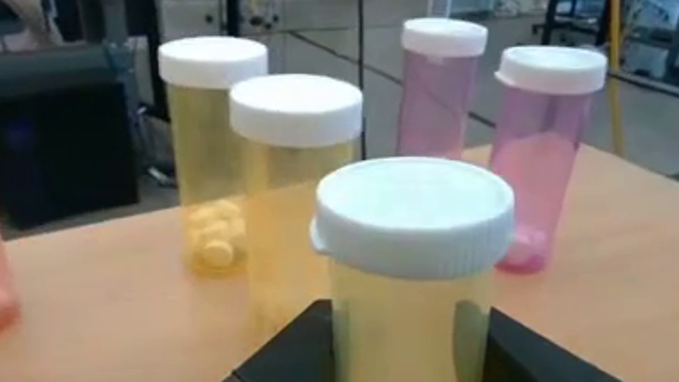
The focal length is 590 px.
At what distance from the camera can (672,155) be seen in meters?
2.949

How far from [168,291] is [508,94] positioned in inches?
4.23

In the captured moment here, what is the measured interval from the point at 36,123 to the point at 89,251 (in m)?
2.102

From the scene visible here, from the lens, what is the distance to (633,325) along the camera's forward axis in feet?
0.507

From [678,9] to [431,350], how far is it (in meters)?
4.959

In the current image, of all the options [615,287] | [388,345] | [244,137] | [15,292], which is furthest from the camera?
[615,287]

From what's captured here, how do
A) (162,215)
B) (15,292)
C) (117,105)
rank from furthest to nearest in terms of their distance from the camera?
1. (117,105)
2. (162,215)
3. (15,292)

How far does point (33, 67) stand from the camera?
1.989 m

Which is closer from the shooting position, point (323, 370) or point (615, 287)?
point (323, 370)

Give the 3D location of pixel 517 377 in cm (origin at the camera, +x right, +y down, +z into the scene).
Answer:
(2.3, 2.5, 7.5)

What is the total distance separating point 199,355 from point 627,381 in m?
0.102

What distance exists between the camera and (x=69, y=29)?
2.319 m

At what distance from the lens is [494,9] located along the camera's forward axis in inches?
188.40

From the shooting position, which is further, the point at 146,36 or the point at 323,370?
the point at 146,36

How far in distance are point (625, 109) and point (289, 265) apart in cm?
391.4

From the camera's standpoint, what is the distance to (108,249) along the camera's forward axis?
0.583 ft

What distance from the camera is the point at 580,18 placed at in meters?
4.562

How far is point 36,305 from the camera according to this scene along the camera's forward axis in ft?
0.496

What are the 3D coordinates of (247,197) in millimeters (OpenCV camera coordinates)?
(-19, 2, 123)

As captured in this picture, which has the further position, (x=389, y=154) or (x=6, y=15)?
(x=389, y=154)

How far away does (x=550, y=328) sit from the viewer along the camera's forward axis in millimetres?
152

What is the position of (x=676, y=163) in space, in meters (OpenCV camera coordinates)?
(1.649, -0.134, 2.855)

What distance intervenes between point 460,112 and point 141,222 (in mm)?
112
